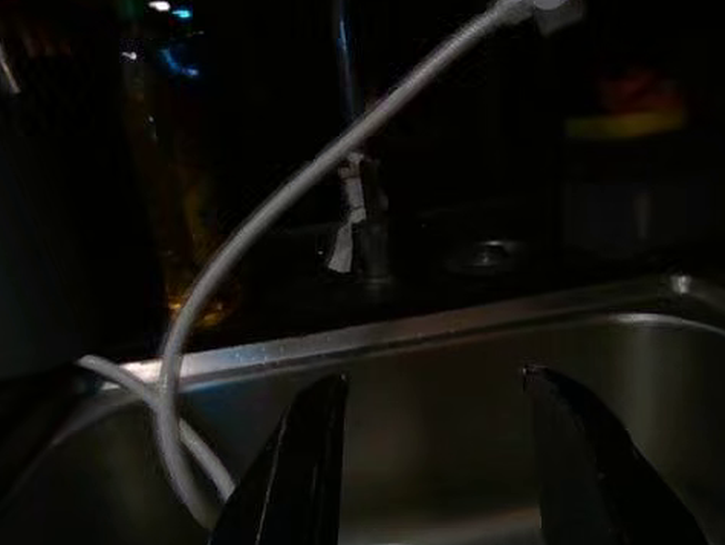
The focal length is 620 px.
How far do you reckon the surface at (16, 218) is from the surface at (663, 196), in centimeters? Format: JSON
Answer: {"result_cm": 50.3}
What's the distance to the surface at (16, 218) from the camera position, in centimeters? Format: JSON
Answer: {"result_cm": 44.3}
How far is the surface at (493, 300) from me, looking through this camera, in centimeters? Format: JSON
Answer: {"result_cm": 51.0}
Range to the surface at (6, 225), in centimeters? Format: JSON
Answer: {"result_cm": 44.0}
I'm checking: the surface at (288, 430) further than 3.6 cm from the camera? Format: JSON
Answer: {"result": true}
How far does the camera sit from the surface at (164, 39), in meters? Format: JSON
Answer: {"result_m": 0.481}
